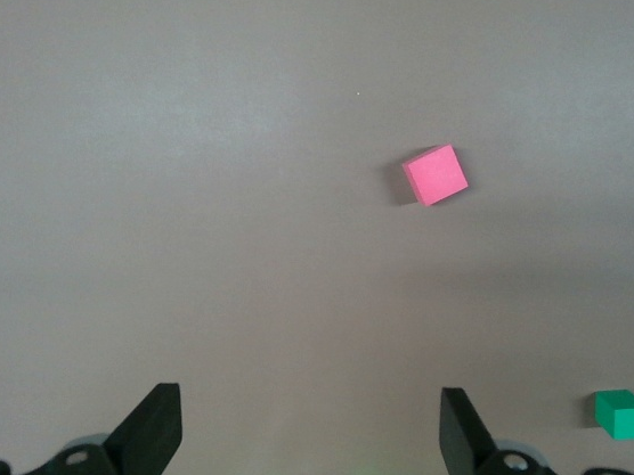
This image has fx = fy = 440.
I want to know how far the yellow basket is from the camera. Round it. This image doesn't seem to have a yellow basket in it.
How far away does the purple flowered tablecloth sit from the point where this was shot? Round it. I don't see the purple flowered tablecloth anywhere in the frame.
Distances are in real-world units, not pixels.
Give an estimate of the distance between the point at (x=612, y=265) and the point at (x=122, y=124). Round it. 29 inches
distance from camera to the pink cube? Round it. 22 inches
